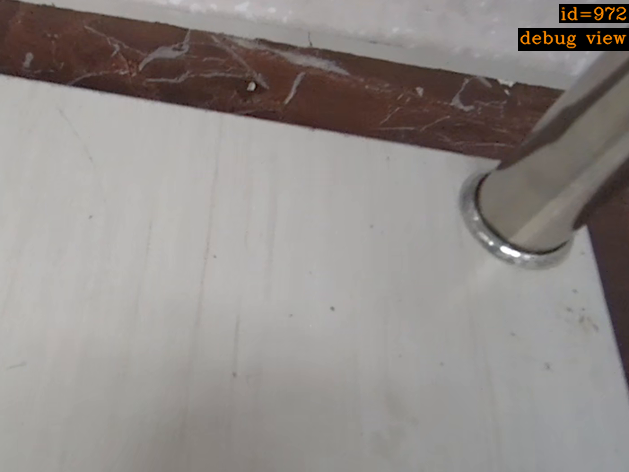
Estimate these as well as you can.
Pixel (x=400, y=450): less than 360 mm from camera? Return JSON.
{"result": true}
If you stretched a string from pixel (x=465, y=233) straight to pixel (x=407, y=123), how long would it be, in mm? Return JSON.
{"result_mm": 120}
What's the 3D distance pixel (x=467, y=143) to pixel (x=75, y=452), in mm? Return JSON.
{"result_mm": 228}
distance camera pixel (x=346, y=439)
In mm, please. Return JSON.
{"result_mm": 146}
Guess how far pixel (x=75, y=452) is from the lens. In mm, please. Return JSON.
{"result_mm": 123}
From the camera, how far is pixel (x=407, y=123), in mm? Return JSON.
{"result_mm": 298}
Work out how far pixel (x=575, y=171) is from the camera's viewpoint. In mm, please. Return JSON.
{"result_mm": 167}
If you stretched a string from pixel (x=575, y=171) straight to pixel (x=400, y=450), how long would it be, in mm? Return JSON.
{"result_mm": 74}
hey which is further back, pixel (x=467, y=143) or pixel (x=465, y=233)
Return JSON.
{"result": "pixel (x=467, y=143)"}
